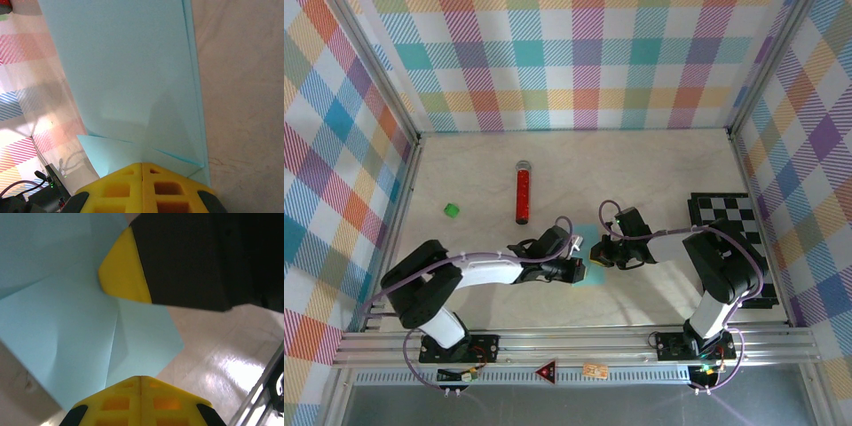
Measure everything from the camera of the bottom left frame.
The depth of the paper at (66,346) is 9.7 centimetres.
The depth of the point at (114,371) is 11.4 centimetres.
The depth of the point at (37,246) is 8.8 centimetres.
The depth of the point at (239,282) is 7.0 centimetres.
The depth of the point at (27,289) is 8.6 centimetres.
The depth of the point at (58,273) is 9.4 centimetres.
